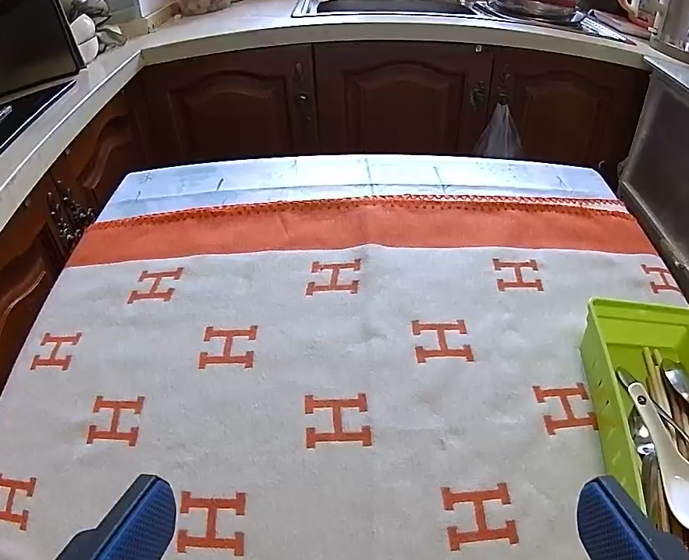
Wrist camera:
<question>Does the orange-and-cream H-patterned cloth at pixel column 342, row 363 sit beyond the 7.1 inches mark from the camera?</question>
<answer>Yes</answer>
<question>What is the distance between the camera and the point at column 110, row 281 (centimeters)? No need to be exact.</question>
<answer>45 centimeters</answer>
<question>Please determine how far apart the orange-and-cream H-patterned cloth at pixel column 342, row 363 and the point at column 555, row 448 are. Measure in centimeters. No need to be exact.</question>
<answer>17 centimeters</answer>
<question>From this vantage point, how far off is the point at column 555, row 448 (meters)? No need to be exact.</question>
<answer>0.30 meters</answer>
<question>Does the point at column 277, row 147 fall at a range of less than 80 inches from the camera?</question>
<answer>Yes</answer>
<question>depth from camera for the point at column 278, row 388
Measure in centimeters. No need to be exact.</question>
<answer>35 centimeters</answer>
